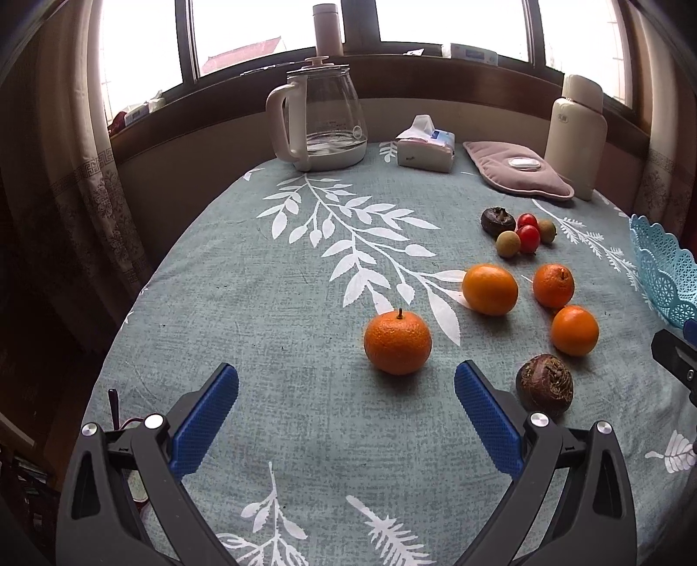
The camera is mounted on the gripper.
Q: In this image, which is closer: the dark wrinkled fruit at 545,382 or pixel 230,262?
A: dark wrinkled fruit at 545,382
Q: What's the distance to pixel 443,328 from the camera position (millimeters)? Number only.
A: 181
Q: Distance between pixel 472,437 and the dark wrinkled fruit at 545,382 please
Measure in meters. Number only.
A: 0.053
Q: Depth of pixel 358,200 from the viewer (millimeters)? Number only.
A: 327
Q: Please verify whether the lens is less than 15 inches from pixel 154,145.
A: No.
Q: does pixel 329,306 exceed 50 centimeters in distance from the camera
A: No.
